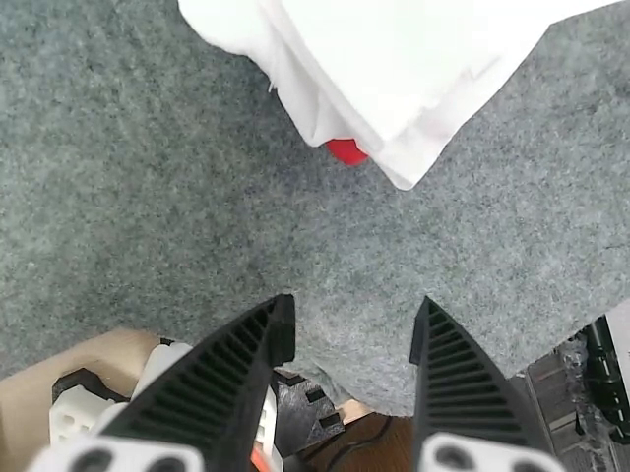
[request] Is the white shirt @ 394,48 further back in the scene than pixel 362,239? (Y/N)
[reply] N.
[request] Which of pixel 457,30 and pixel 323,200 is at the greater distance from the camera? Answer in a sentence.
[reply] That's pixel 323,200.
[request] What depth does the camera see pixel 64,179 at in centimetres? Tell me briefly.
[reply] About 19 centimeters from the camera.
[request] What's the distance to pixel 99,52 from the camera position in centimetres? Tell me briefly.
[reply] 18 centimeters, roughly.
[request] Please tell me the depth of pixel 487,329 as seen from the camera. (in centimetres) Tell me briefly.
[reply] Roughly 21 centimeters from the viewpoint.
[request] Depth of pixel 187,428 from the viewer in centimetres? Tell me briefly.
[reply] Around 8 centimeters.
